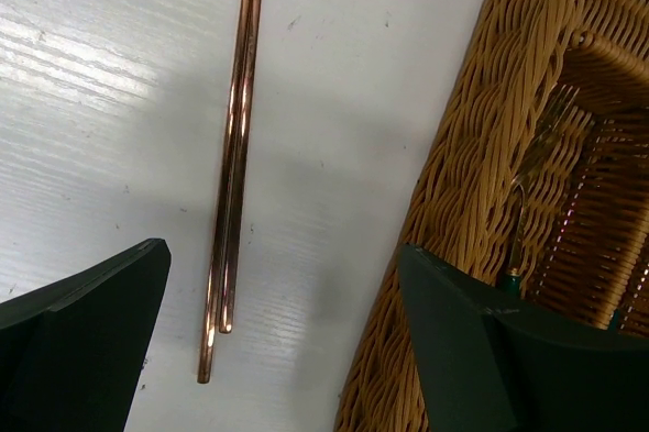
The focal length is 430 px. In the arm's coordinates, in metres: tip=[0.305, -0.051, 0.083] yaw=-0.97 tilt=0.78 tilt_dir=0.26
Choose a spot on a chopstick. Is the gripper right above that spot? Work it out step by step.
Chopstick: pixel (229, 198)
Going straight down, the gripper lands at: (241, 214)
Error right in the image ≈ -0.007 m
Error up in the image ≈ 0.008 m
Image right, in the arm's axes = (cos(yaw), sin(yaw)) = (cos(-0.97), sin(-0.97)) = (0.565, -0.825)
Image up, in the arm's axes = (-sin(yaw), cos(yaw)) = (0.825, 0.565)
Move = error right × image right + error up × image up = -0.007 × (0.565, -0.825) + 0.008 × (0.825, 0.565) = (0.003, 0.010) m
Target = tip + move = (0.305, -0.051) + (0.003, 0.010) = (0.308, -0.041) m
Distance to move = √(0.003² + 0.010²) = 0.010 m
Lined up (within 0.02 m)? 0.010 < 0.02, so yes
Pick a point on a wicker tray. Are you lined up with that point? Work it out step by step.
Wicker tray: pixel (564, 17)
Going straight down, the gripper lands at: (241, 214)
Error right in the image ≈ 0.125 m
Error up in the image ≈ 0.089 m
Image right, in the arm's axes = (cos(yaw), sin(yaw)) = (cos(-0.97), sin(-0.97)) = (0.565, -0.825)
Image up, in the arm's axes = (-sin(yaw), cos(yaw)) = (0.825, 0.565)
Move = error right × image right + error up × image up = 0.125 × (0.565, -0.825) + 0.089 × (0.825, 0.565) = (0.144, -0.053) m
Target = tip + move = (0.305, -0.051) + (0.144, -0.053) = (0.449, -0.104) m
Distance to move = √(0.144² + (-0.053)²) = 0.153 m
Lined up (within 0.02 m)? 0.153 ≥ 0.02, so no
